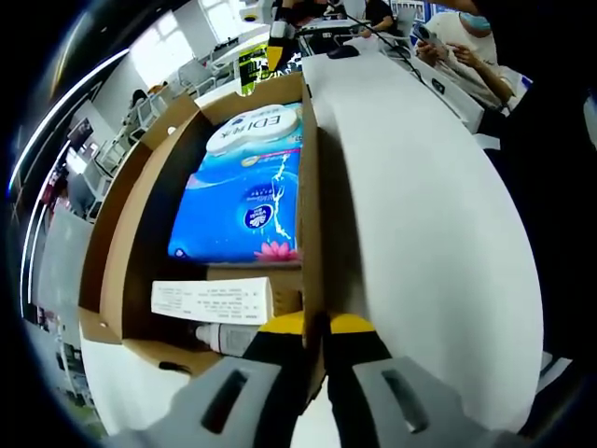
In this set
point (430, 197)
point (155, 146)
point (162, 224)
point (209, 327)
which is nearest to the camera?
point (209, 327)

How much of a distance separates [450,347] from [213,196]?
9.67 inches

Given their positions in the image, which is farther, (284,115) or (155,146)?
(155,146)

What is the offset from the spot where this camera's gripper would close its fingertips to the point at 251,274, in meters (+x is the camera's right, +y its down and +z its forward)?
(-0.052, -0.008, 0.045)

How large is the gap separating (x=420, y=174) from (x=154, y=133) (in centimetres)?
40.4

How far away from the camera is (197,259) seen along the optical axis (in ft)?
0.47

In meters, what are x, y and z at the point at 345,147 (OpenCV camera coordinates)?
(0.043, -0.102, 0.234)

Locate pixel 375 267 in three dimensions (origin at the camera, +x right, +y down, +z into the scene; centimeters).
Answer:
(5.6, 3.5, 16.4)

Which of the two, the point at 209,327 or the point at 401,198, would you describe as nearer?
the point at 209,327

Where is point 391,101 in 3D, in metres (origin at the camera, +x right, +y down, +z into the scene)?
(0.136, -0.216, 0.267)

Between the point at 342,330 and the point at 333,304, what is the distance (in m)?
0.07

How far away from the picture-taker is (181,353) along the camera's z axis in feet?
0.34

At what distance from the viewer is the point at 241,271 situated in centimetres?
17.2

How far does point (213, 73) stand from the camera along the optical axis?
165.7 cm

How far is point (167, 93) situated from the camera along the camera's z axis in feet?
8.13

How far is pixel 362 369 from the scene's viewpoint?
0.177 feet

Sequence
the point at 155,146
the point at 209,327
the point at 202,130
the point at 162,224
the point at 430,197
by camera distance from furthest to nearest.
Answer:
the point at 155,146, the point at 202,130, the point at 430,197, the point at 162,224, the point at 209,327

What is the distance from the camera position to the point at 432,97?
0.26m

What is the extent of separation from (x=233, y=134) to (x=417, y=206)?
208 millimetres

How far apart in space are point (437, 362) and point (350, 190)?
0.622ft

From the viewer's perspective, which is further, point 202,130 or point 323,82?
point 323,82

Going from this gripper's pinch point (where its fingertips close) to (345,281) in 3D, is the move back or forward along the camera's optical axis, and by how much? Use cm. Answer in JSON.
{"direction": "forward", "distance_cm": 4.0}

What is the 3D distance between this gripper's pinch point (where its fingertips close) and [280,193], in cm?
7.8

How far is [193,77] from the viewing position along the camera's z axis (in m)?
1.47

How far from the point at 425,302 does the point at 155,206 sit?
0.861 feet

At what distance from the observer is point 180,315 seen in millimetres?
107

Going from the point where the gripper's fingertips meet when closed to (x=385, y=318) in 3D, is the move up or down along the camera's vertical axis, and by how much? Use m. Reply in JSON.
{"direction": "down", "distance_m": 0.025}
